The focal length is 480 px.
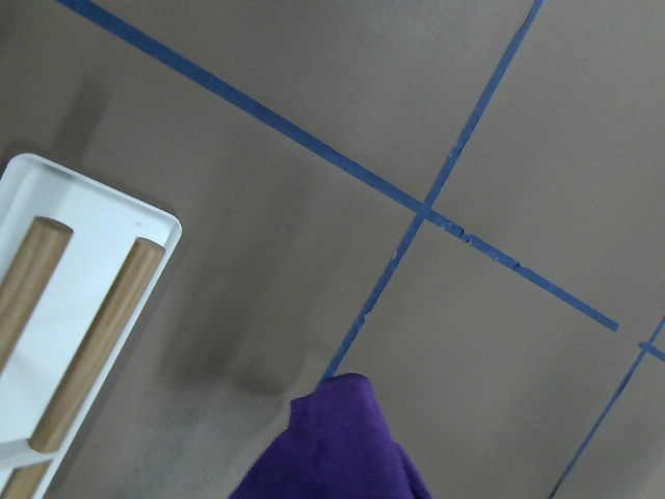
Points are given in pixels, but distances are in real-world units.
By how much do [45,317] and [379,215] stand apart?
0.254m

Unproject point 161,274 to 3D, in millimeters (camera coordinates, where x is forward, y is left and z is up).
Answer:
(344, 122, -16)

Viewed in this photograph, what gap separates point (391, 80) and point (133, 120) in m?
0.187

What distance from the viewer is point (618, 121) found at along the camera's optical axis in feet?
1.538

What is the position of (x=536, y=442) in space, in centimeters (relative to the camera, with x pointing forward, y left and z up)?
(57.2, -24.2, -22.5)

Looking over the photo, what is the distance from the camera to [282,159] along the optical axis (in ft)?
1.157

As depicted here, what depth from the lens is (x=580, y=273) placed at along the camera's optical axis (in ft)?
1.685

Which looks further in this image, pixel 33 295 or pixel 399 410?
pixel 399 410

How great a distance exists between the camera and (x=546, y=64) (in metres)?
0.416

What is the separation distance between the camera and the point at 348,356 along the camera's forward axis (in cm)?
42.9

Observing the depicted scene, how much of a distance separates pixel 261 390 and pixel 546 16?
0.393 m

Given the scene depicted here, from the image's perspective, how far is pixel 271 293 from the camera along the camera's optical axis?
1.253 feet

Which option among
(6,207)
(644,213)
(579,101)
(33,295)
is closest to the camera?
(33,295)

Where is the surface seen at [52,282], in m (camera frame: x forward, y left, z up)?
(0.316, 0.184, -0.020)

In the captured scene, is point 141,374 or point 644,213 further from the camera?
point 644,213

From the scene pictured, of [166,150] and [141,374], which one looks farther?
[141,374]

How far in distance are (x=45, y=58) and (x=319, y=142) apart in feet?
0.588

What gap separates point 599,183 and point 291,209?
12.70 inches

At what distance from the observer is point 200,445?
0.398 metres

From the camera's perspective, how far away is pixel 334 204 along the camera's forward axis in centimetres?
37.9

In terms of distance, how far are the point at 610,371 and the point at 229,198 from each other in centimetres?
51.1

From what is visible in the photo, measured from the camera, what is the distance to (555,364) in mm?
543

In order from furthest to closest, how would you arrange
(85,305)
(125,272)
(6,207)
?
(85,305) > (6,207) > (125,272)
